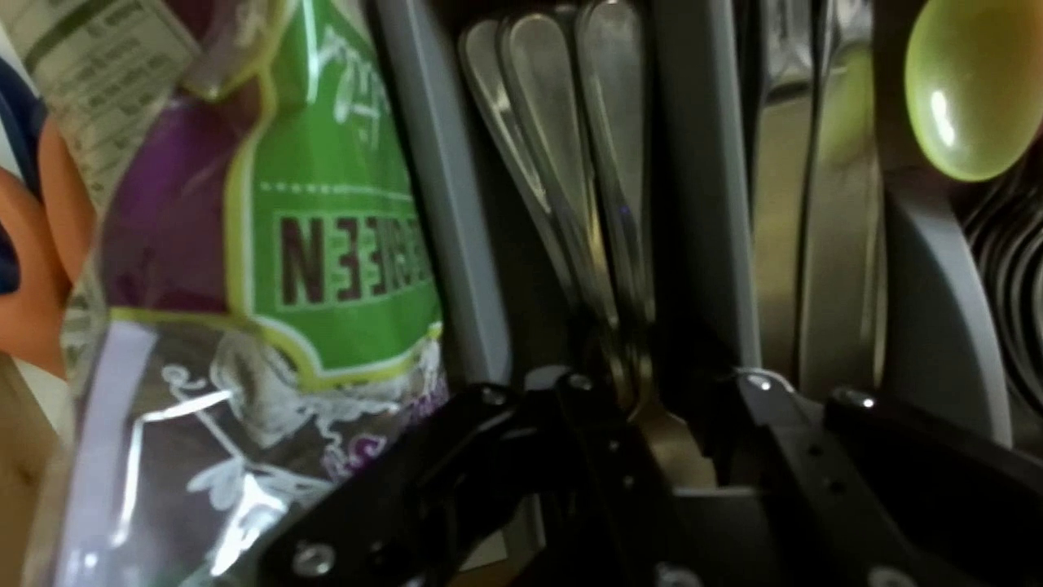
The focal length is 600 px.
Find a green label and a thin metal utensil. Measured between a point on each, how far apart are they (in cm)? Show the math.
Green label: pixel (335, 288), depth ≈ 9.3 cm
Thin metal utensil: pixel (845, 182), depth ≈ 16.1 cm
Offset in the image plane ≈ 11.9 cm
Depth offset = 16.1 - 9.3 = 6.8 cm
Total distance = √(offset in the image plane² + depth offset²) = √(11.9² + 6.8²) = 13.7 cm
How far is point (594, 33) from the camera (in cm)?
15.3
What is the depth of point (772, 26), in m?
0.142
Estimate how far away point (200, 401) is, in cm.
9.1
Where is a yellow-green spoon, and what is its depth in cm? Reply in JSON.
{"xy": [975, 43], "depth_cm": 14.2}
